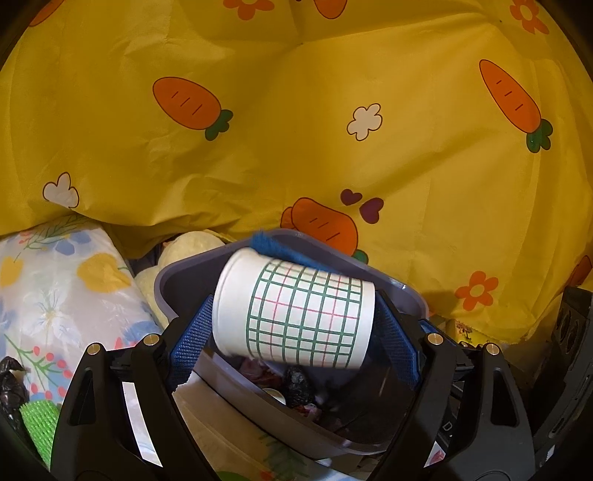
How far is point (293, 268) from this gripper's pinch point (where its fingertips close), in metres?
0.025

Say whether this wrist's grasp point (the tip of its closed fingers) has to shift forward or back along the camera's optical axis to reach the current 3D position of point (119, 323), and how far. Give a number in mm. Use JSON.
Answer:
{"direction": "forward", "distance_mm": 41}

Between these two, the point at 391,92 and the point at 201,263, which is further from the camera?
the point at 391,92

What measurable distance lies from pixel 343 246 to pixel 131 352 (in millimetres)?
404

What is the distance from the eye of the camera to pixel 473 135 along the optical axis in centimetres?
23.4

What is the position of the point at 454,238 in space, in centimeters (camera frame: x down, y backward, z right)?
(0.5, -30.4, 26.6)

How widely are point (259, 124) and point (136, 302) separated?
37.6cm

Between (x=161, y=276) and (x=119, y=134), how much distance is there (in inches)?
10.29

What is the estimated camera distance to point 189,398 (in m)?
0.143

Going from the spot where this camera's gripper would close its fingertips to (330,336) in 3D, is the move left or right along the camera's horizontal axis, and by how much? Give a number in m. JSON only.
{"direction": "right", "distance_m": 0.018}

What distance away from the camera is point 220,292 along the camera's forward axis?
0.099 meters

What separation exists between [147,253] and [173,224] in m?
0.117

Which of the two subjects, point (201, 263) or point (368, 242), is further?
point (368, 242)

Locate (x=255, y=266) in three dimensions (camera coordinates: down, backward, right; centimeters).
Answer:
(1.5, -10.8, -1.8)

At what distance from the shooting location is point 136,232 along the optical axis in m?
0.365

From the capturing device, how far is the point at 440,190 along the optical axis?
0.299 metres

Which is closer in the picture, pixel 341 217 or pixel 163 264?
pixel 163 264

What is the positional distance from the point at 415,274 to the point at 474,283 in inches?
4.66

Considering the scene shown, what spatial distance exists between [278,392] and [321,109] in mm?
493

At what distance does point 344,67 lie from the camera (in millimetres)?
311

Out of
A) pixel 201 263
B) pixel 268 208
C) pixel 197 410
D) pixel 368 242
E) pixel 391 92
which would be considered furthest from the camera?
pixel 268 208

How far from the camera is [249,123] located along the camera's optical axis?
1.312 feet

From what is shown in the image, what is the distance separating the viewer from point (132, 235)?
1.202ft

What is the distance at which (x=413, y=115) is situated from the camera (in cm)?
27.6

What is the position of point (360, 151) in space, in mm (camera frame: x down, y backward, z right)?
(-133, -331, 106)

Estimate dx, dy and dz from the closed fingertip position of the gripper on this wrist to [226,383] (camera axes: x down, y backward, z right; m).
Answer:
(0.073, -0.002, -0.048)

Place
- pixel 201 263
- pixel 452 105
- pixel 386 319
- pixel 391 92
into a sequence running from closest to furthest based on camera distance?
pixel 386 319
pixel 201 263
pixel 452 105
pixel 391 92
